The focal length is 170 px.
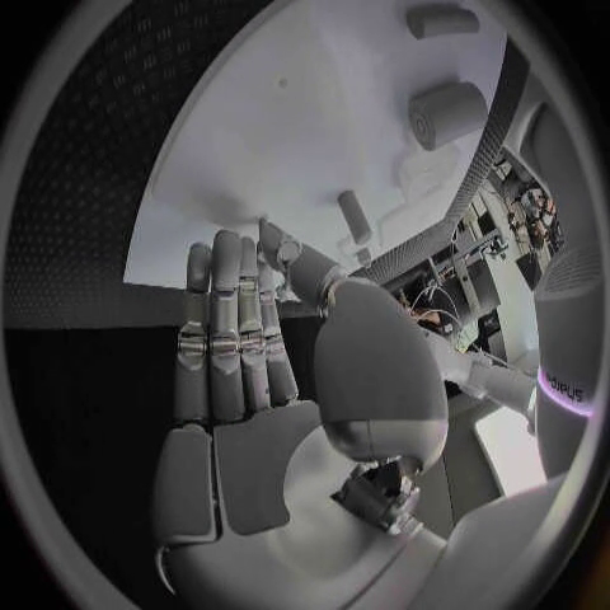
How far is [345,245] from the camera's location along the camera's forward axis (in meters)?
0.245

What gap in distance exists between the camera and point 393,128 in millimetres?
93

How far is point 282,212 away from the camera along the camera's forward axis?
0.466ft

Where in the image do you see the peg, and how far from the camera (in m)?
(355, 214), 0.127 m

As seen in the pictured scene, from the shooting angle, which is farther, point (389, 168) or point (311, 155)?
point (389, 168)

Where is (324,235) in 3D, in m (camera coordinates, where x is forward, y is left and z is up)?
(0.203, -0.030, 0.067)

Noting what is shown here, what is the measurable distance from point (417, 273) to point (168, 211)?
1.583 meters

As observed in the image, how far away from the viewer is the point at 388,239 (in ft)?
0.925

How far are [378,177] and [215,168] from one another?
0.462ft

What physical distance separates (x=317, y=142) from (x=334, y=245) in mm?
150

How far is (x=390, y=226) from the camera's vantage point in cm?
23.7

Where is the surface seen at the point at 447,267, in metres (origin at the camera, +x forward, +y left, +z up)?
(0.966, -1.082, 0.214)

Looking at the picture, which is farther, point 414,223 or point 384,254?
point 384,254

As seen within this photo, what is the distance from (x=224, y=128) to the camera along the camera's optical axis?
6.6 cm

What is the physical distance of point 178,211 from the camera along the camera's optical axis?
94mm

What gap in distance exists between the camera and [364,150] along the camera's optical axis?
0.354 ft

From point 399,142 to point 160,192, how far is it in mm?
180

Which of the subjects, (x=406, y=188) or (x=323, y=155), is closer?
(x=323, y=155)
